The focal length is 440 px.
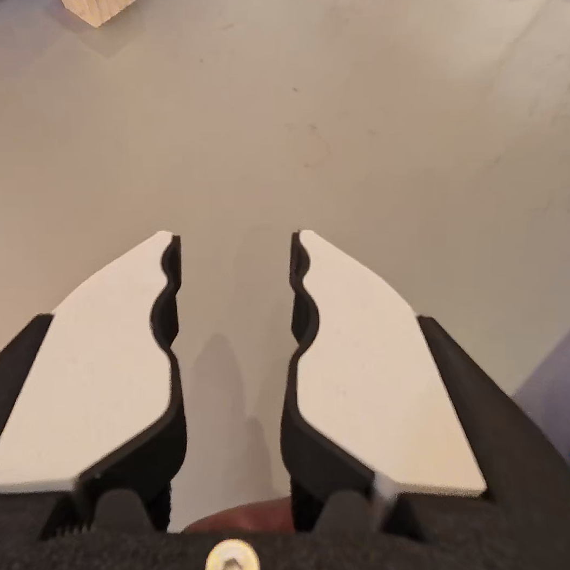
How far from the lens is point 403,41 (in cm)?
29.5

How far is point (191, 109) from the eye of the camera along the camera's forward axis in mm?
268

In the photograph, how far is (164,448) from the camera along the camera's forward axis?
0.230 ft

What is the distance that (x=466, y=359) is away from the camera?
88mm

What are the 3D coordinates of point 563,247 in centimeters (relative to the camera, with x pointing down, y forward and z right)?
(-1.9, 23.9, 13.8)

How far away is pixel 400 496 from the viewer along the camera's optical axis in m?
0.065

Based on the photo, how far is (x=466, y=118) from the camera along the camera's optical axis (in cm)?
27.1

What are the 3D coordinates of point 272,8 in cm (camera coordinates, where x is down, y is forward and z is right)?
(-19.8, 30.6, -1.1)

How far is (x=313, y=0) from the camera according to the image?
31.0 centimetres

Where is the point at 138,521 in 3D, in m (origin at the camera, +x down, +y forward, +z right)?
(0.031, 0.056, -0.020)

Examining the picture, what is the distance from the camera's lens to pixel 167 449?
7.1 cm

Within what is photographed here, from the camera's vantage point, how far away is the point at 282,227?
9.38 inches

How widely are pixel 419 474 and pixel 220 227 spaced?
0.618 ft
